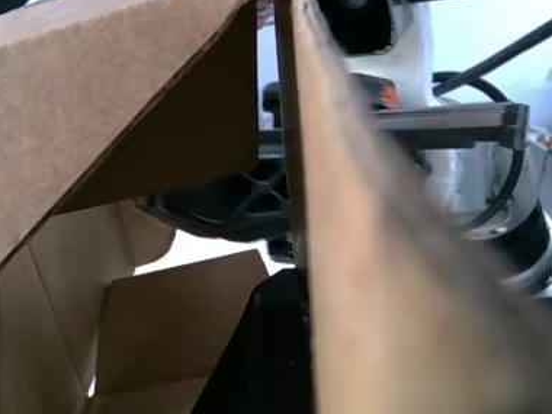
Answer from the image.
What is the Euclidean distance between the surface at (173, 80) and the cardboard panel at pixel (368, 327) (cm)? approx 3.3 centimetres
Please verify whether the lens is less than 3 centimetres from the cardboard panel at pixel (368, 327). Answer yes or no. No.
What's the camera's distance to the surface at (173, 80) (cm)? The surface at (173, 80) sits about 5.8 centimetres away.
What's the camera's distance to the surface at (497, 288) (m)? The camera is 0.063 metres from the surface at (497, 288).
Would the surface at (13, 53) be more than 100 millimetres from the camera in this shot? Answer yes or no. No.
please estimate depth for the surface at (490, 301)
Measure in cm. Roughly 5.7 centimetres.
